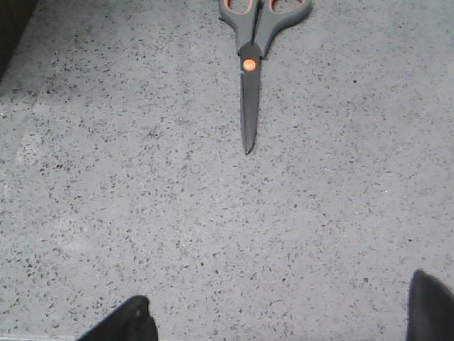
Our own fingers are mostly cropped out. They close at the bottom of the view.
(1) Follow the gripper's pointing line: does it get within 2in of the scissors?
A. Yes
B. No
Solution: B.
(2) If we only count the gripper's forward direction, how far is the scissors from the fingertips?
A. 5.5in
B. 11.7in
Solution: B.
